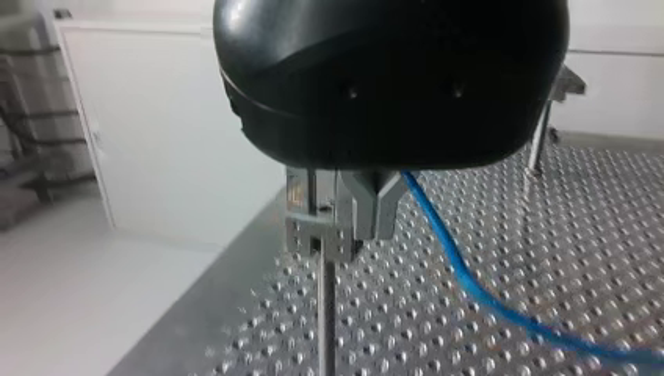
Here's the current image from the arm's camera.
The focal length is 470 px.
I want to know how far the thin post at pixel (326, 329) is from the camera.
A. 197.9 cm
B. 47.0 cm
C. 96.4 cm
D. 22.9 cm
D. 22.9 cm
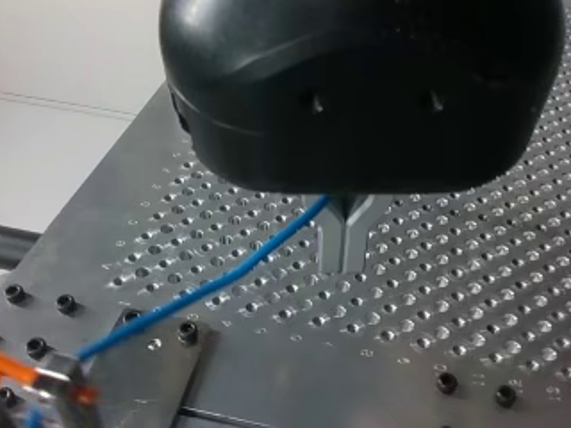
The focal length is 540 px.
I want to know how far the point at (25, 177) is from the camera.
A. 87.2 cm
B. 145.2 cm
B. 145.2 cm
